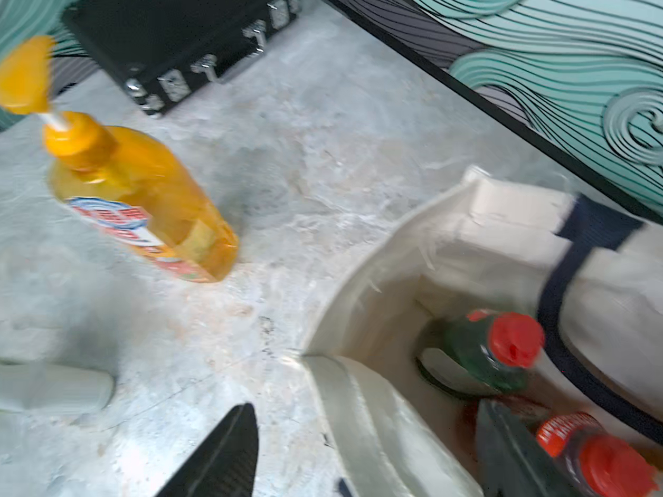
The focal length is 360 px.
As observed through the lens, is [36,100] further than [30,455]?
No

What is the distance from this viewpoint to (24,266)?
468mm

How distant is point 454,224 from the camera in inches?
9.48

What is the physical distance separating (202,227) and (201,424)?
0.636 ft

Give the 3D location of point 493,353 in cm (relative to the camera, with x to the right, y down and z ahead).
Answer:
(10.5, 6.2, 22.4)

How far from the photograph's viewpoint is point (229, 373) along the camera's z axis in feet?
1.356

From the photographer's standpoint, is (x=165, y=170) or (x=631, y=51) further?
(x=631, y=51)

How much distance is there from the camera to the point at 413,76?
0.548 metres

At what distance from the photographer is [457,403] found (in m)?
0.380

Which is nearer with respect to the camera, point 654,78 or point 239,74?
point 654,78

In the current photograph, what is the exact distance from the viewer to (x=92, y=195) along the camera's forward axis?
26.6cm

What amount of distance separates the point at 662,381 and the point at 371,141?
15.67 inches

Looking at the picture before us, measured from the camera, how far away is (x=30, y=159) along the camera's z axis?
520 mm

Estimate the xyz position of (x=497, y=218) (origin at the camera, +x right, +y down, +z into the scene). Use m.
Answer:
(0.110, -0.019, 0.226)

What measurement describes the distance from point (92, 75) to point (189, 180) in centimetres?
39.2

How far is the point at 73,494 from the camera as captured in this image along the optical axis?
38.5cm

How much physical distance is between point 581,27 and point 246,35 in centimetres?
46.1
